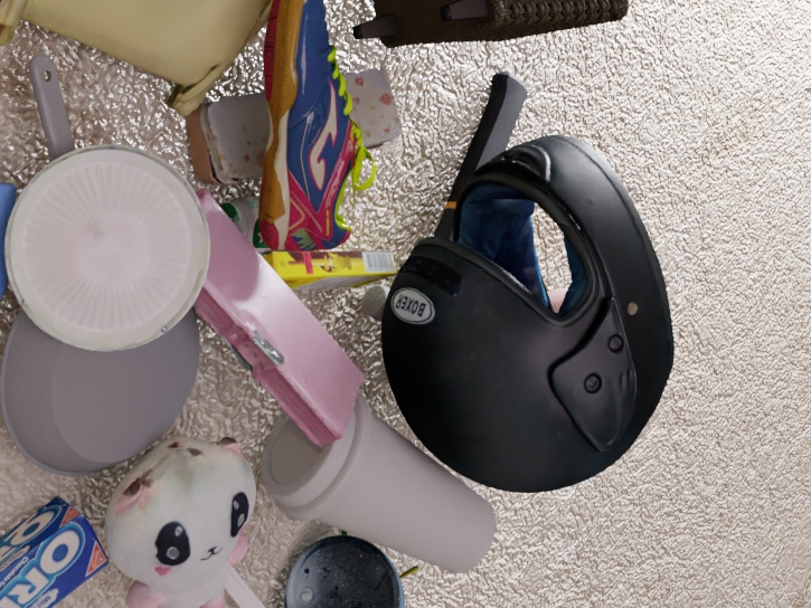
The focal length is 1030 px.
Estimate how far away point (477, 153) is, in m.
1.087
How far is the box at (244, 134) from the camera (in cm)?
95.0
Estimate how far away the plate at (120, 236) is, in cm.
77.7
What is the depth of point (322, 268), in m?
0.960
